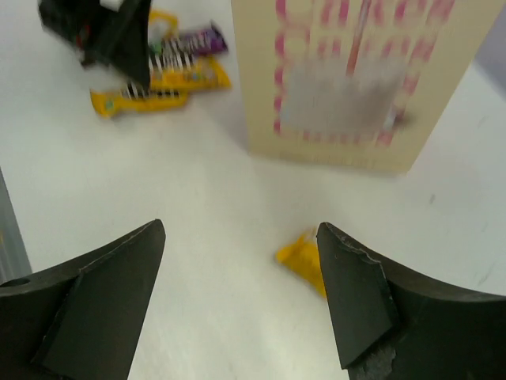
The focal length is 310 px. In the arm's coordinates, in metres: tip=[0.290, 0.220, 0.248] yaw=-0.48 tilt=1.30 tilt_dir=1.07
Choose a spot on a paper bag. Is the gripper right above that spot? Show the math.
Paper bag: at (356, 78)
Going straight down, the gripper lands at: (236, 287)
Gap right in the picture: about 0.107 m
Gap up in the picture: about 0.171 m
Picture right, in the arm's axes = (cos(yaw), sin(yaw)) = (cos(-0.48), sin(-0.48)) = (0.887, -0.462)
Picture up, in the arm's axes = (-sin(yaw), cos(yaw)) = (0.462, 0.887)
Move = gap right * picture right + gap up * picture up = 0.107 * (0.887, -0.462) + 0.171 * (0.462, 0.887) = (0.174, 0.102) m
New position = tip + move = (0.290, 0.220) + (0.174, 0.102) = (0.464, 0.322) m
Distance to move = sqrt(0.174^2 + 0.102^2) = 0.202 m
Lined up (within 0.02 m)? 0.202 >= 0.02, so no
